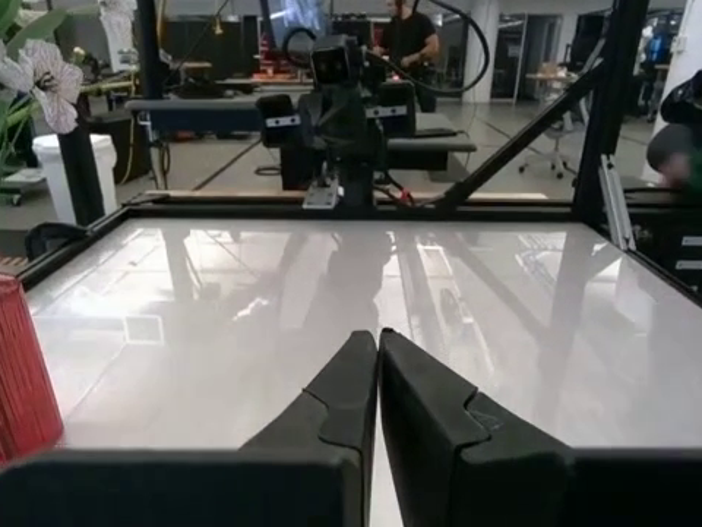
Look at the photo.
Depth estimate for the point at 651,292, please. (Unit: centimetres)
Approx. 53.6 centimetres.
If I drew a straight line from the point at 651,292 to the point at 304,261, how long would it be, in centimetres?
Approx. 40.1 centimetres.
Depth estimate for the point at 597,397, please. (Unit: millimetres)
Approx. 371 millimetres.
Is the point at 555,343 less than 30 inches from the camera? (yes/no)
Yes.
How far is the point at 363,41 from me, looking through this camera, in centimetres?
Approx. 57.0 centimetres.
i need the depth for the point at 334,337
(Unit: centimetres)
Approx. 44.2 centimetres.
